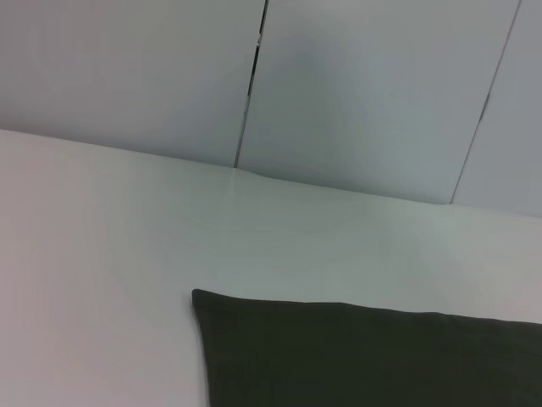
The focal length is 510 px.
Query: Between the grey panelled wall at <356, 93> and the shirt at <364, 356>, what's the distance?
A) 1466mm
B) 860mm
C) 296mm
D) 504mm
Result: D
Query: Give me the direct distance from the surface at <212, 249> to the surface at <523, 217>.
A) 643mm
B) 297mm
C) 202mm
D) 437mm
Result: A
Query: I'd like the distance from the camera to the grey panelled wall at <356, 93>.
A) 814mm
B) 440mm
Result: A
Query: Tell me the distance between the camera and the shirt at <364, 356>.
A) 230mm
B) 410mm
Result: B
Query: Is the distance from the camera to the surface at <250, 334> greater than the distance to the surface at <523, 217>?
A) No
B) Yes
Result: A
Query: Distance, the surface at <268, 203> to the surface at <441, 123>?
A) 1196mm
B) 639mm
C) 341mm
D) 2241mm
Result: C
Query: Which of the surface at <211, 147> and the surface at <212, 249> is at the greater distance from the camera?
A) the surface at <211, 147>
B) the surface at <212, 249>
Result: A
